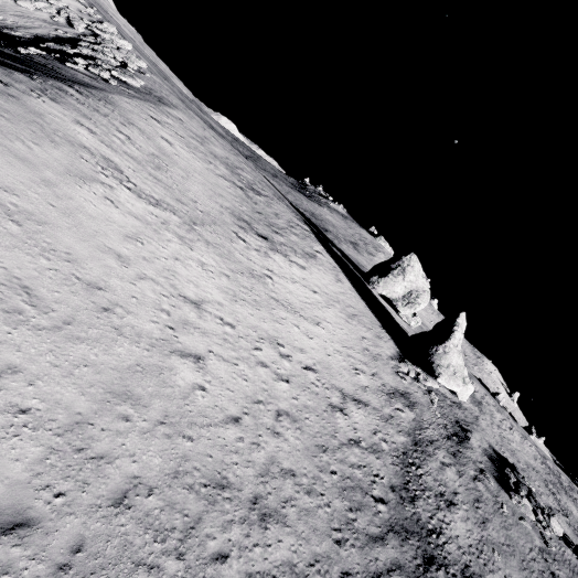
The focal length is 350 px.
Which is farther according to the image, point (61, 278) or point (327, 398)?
point (327, 398)

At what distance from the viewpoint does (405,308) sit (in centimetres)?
4263

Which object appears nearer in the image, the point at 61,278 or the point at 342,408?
the point at 61,278

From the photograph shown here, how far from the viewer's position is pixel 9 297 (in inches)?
359

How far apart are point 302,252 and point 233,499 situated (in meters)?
24.5

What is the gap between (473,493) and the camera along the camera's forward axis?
22538mm

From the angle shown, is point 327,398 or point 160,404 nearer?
point 160,404

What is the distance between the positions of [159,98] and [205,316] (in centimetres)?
2689

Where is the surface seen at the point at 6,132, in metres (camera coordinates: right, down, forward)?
(-10.64, -5.85, 12.68)

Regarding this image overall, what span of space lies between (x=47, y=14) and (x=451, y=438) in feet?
190

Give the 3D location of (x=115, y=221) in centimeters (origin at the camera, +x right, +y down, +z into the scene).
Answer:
(-756, -293, 1489)

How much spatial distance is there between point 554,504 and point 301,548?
28.6 meters

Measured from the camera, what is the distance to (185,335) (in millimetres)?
14153

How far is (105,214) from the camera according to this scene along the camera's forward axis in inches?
575

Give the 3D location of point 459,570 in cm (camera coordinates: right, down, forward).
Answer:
(775, 1293, 1650)

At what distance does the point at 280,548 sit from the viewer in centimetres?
1100

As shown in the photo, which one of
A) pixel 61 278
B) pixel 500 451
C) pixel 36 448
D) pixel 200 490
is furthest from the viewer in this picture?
pixel 500 451

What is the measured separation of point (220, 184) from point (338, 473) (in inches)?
869

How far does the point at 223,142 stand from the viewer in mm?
42705

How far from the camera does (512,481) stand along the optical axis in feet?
86.9

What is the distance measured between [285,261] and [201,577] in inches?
848

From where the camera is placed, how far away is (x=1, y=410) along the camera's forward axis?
24.3ft

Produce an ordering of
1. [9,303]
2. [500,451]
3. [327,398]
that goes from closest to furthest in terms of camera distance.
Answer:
[9,303] → [327,398] → [500,451]
